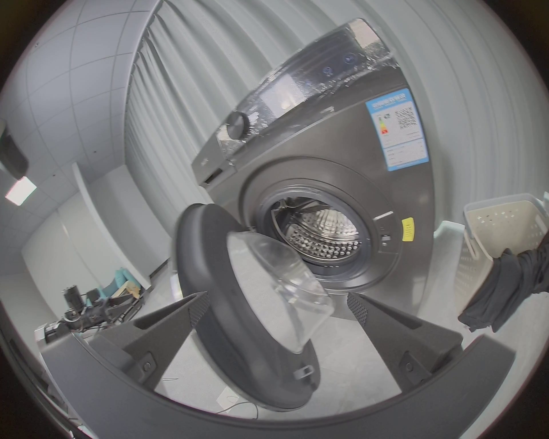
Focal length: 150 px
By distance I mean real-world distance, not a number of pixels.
From pixel [143, 219] to pixel [349, 321] it is 387.3 centimetres.
Weighing pixel [265, 137] against pixel [143, 219] for camera distance, the nearer is pixel [265, 137].
The nearer to the camera, of pixel [356, 177] and pixel [366, 286], is pixel [356, 177].
Pixel [349, 321] lies at roughly 52.0 centimetres from the camera.
The straight-line distance between pixel [356, 177] and pixel [366, 286] is 30.2 centimetres.
The distance from the camera to pixel [393, 109] is 13.8 centimetres.
The distance from the camera to pixel [297, 101] comes out to 19.4 centimetres.
